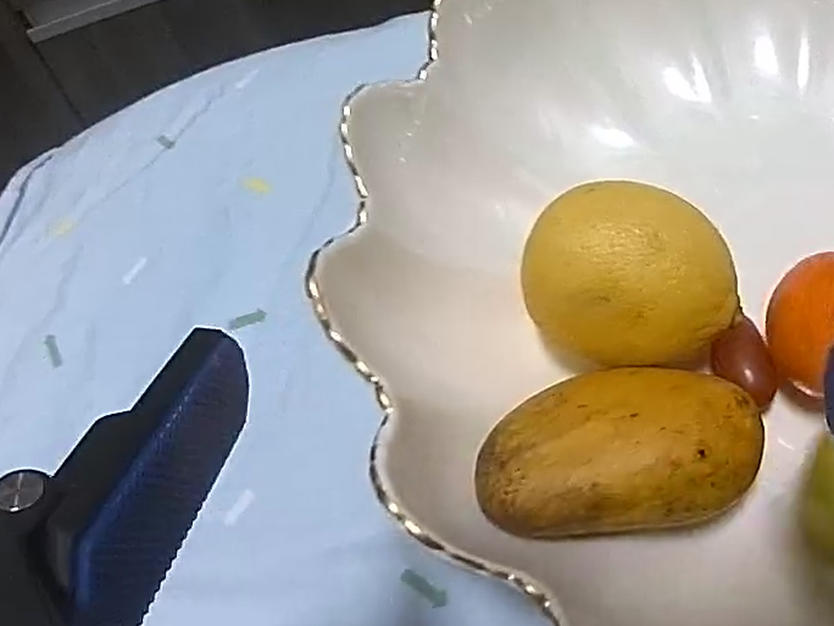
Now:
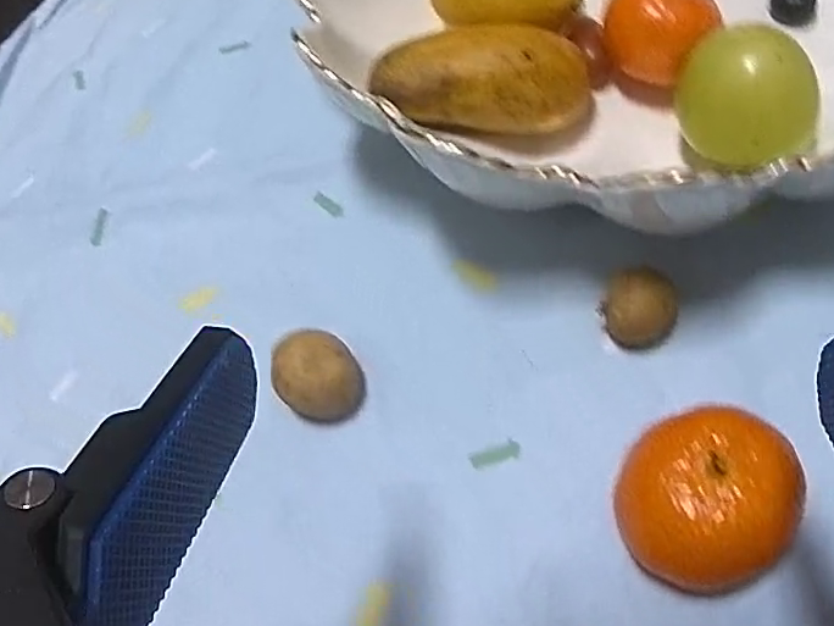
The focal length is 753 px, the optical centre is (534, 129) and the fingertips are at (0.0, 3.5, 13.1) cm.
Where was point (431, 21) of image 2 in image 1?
[532, 346]
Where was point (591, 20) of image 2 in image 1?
[748, 324]
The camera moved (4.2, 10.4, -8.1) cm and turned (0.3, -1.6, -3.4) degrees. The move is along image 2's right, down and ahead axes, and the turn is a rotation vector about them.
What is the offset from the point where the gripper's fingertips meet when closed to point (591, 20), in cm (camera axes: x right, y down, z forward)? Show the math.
In image 1: (748, 324)
Lens distortion: small
Corrected for the turn = (748, 324) rotated by (-0.3, 1.6, 3.4) degrees = (759, 343)
Disparity in y = 343 - 20 = 323 px
Pixels from centre = 343 - 129 = 214 px
Depth = (focal length * move down - pixels from centre * move ahead) / disparity = (753 * 10.4 - 214 * (-8.1)) / 323 = (7831.2 - (-1733.4)) / 323 = 9564.6 / 323 = 29.6 cm
Right of the camera = (x - centre x) * depth / focal length = (591 - 534) * 29.6 / 753 = 2.2 cm
Down from the camera = (y - centre y) * depth / focal length = (20 - 129) * 29.6 / 753 = -4.3 cm
Offset = (right, down, depth) - fingertips = (2.2, -4.3, 29.6) - (0.0, 3.5, 13.1) = (2.2, -7.8, 16.5) cm
Is that point where the fingertips would close? no
